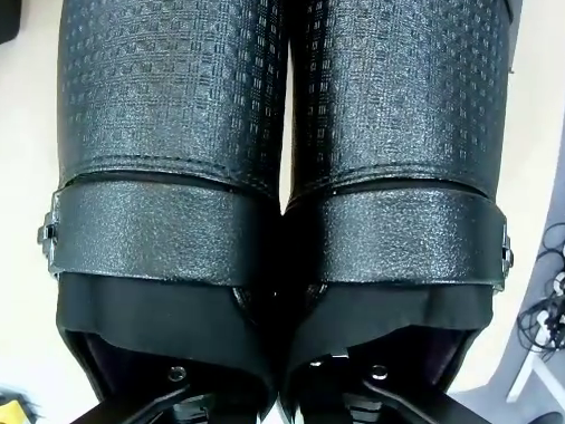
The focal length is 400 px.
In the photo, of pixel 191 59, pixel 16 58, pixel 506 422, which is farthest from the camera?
pixel 506 422

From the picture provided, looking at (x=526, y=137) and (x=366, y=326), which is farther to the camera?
(x=526, y=137)

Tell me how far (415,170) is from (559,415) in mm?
2349

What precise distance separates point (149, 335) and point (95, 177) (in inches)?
1.59

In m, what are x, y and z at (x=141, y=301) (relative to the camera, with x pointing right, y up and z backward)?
(-0.033, -0.021, -0.088)

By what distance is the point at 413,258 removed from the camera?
0.091 m

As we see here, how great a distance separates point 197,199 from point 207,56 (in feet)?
0.114

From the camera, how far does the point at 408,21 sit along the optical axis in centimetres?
9.1

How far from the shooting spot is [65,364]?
37.0 cm

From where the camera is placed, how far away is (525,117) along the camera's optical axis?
31.3 cm

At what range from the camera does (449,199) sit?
9.1cm

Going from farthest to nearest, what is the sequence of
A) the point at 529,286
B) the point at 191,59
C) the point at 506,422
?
1. the point at 506,422
2. the point at 529,286
3. the point at 191,59

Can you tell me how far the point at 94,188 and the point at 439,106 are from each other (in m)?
0.087

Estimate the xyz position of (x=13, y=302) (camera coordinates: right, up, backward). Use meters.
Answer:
(-0.278, -0.096, -0.348)

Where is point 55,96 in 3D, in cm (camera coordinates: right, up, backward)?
(-18.9, 9.7, -29.1)

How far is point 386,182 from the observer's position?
0.310 ft

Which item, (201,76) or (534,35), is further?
(534,35)

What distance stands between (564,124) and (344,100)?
1.416 metres

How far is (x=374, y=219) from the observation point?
0.308 feet

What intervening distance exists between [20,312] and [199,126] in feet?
1.257

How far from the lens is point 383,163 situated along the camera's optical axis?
95mm

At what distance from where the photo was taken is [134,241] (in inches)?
3.46

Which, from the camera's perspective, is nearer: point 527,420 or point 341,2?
point 341,2
